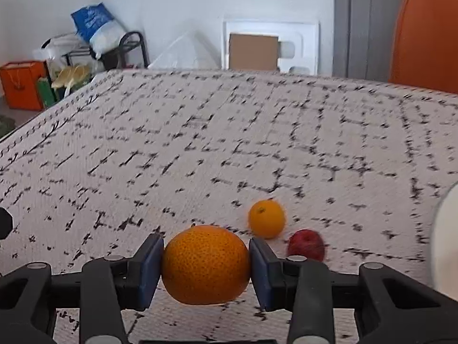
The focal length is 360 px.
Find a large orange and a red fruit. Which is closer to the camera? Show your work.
Large orange: pixel (204, 262), depth ≈ 11.0 cm
Red fruit: pixel (307, 243), depth ≈ 19.4 cm
Comparison: 11.0 < 19.4
Answer: large orange
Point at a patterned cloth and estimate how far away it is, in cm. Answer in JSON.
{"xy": [141, 153], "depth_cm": 32.1}
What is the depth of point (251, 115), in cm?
36.1
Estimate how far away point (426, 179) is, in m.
0.247
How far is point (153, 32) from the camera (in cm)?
184.0
